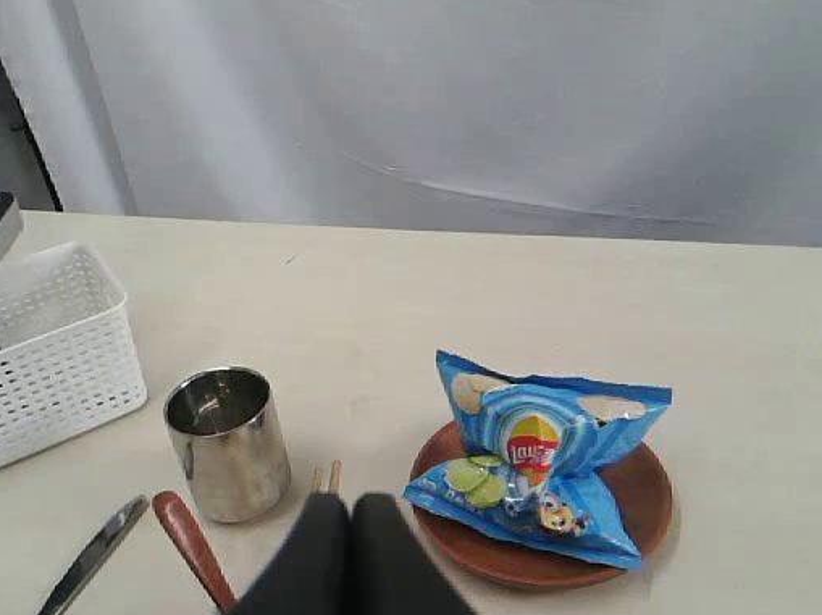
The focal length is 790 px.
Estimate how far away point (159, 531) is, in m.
0.512
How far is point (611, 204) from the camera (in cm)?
96.9
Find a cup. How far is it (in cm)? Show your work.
Position in the image: (222, 415)
Opposite edges: (209, 371), (245, 518)
Span in the image = sqrt((245 - 209)^2 + (518 - 371)^2) = 151 px
True span: about 9.7 cm
Depth = focal length * true span / span in the image = 790 * 9.7 / 151 = 50.7 cm
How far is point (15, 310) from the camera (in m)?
0.681
